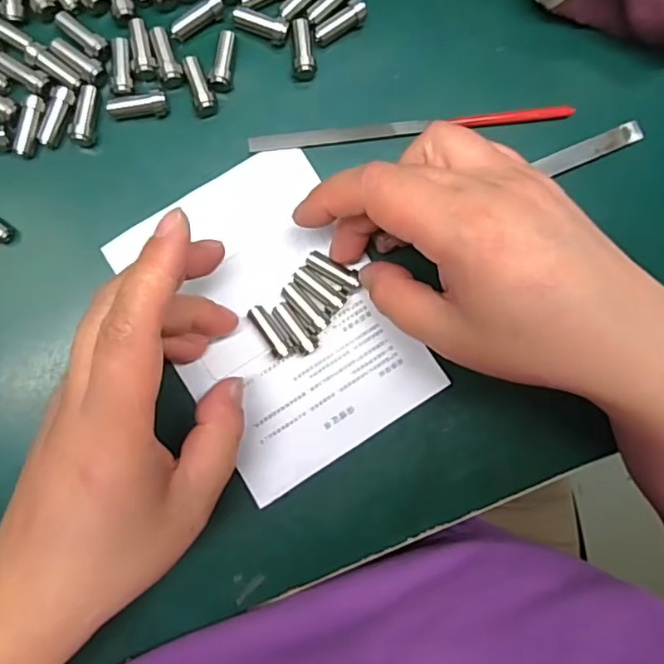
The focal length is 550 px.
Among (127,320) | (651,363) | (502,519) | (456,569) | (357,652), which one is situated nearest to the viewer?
(127,320)

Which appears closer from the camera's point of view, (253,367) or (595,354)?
(595,354)

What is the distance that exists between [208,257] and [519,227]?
4.47 inches

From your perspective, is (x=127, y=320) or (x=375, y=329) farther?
(x=375, y=329)

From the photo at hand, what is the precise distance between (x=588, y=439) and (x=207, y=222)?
0.203m

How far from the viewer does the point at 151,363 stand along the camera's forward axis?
174 millimetres

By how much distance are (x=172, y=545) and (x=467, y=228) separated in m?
0.152

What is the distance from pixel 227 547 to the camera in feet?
0.818

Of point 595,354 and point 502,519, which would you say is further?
point 502,519

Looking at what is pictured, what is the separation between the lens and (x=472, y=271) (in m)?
0.188

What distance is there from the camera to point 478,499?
0.265m

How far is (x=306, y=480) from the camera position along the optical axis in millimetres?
253

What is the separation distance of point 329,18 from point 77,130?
128 millimetres

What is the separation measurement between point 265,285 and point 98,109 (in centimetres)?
11.3

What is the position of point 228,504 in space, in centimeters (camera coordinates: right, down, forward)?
(-4.7, 7.7, 24.8)

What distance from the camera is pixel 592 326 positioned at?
18.9cm

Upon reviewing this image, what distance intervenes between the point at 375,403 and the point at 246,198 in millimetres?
113

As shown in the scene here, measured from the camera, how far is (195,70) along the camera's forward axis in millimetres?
243

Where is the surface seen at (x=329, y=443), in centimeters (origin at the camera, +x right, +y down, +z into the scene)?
(-0.2, 5.1, 25.5)

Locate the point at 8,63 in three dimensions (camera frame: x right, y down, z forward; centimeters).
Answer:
(-14.6, -12.1, 23.4)

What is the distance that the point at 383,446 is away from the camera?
10.27 inches

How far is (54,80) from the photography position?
0.777 feet

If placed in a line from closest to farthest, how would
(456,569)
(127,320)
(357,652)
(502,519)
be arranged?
(127,320) → (357,652) → (456,569) → (502,519)
